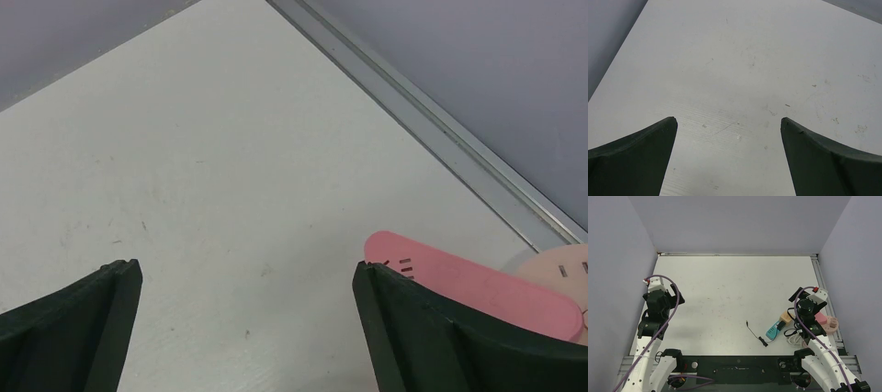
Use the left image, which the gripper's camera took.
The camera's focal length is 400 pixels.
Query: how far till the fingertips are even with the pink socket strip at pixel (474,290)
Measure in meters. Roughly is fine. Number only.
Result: 0.04
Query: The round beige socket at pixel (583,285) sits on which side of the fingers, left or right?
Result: right
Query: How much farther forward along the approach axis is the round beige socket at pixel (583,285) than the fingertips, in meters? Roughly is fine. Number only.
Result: 0.04
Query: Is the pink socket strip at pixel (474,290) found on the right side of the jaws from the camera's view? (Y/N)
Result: Y.
